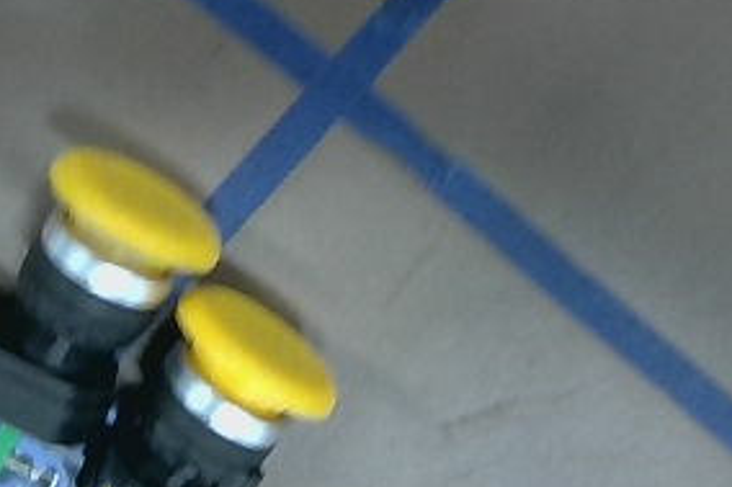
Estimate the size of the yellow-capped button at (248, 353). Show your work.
Physical size ≈ 3.7 cm
Endpoints: (179, 307), (331, 409)
Size in the image = sqrt((331 - 179)^2 + (409 - 307)^2) = 183 px
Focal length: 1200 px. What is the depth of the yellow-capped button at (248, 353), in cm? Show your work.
Distance from the camera = focal length * physical size / size in the image = 1200 * 3.7 / 183 = 24.3 cm
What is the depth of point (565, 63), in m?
0.261
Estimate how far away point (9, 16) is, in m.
0.254
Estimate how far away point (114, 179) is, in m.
0.240
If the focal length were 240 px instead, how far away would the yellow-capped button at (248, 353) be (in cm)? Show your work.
Distance from the camera = focal length * physical size / size in the image = 240 * 3.7 / 183 = 4.9 cm
